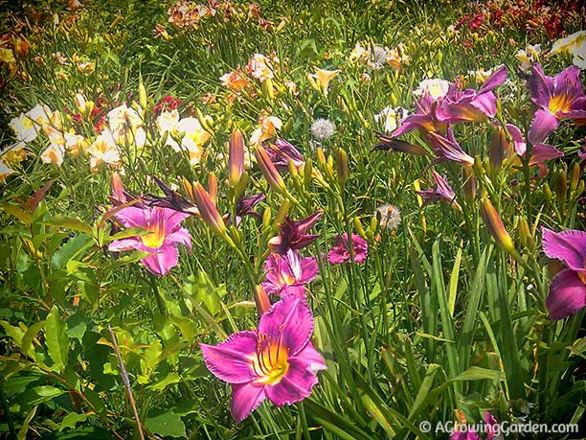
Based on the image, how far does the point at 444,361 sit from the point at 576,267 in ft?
0.97

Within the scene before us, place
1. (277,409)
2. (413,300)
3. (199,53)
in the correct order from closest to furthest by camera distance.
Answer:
1. (277,409)
2. (413,300)
3. (199,53)

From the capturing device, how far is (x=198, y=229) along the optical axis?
1.78 meters

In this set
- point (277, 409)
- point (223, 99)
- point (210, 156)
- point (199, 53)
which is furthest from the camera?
point (199, 53)

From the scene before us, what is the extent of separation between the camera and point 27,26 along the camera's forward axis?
341cm

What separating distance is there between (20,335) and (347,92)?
1839 mm

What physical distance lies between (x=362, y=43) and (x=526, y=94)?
82cm

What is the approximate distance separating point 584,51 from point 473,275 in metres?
1.41

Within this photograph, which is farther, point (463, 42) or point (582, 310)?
point (463, 42)

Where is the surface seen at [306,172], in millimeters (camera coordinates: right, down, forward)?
(23, -80, 1052)

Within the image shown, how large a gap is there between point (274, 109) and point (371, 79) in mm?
419

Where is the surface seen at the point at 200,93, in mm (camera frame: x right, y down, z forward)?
(-470, -642, 3187)

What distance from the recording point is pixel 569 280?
88 centimetres

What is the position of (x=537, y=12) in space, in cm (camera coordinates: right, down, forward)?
(124, -105, 319)

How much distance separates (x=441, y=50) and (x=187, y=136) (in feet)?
5.80

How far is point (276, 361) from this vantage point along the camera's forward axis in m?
0.86

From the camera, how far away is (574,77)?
3.82 ft

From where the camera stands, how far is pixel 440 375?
1048 mm

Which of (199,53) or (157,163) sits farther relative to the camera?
(199,53)

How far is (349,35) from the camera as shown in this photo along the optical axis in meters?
3.74

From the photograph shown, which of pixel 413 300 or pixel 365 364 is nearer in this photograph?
pixel 365 364

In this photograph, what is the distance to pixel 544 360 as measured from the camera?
40.0 inches

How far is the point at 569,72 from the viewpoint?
3.84ft
